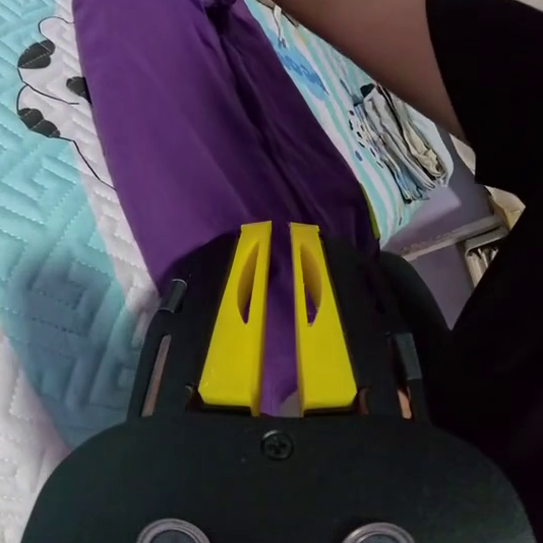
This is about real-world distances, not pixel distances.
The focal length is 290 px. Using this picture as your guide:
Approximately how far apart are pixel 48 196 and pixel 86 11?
0.161m

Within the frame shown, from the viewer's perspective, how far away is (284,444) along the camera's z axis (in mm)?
54

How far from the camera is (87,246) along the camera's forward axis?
0.395 ft

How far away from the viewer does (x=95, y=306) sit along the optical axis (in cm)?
11.7

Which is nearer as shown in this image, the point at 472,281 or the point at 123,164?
the point at 123,164

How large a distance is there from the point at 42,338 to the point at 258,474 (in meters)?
0.103

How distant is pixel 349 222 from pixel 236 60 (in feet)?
0.750

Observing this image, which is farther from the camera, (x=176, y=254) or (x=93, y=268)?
(x=176, y=254)

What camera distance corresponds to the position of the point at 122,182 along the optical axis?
141mm

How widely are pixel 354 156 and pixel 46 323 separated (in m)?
0.571

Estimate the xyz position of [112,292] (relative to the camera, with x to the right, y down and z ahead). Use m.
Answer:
(-0.075, 0.012, 0.125)

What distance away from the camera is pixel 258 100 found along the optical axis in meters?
0.277

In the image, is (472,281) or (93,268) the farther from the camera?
(472,281)

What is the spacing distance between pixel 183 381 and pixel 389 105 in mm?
883

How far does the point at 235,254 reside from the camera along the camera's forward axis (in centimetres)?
10.6

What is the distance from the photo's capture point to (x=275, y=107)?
0.980 ft

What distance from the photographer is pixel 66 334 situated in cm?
10.4

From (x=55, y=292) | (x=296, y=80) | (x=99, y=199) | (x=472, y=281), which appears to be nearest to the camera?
(x=55, y=292)

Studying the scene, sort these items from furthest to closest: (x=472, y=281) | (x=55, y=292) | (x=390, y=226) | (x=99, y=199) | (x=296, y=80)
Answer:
(x=472, y=281) > (x=390, y=226) > (x=296, y=80) > (x=99, y=199) > (x=55, y=292)

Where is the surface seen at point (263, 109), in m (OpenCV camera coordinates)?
(-0.010, -0.176, 0.280)

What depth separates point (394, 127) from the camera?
702 mm

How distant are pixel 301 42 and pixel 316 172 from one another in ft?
1.671

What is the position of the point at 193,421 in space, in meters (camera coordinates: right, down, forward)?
(-0.017, 0.032, 0.057)
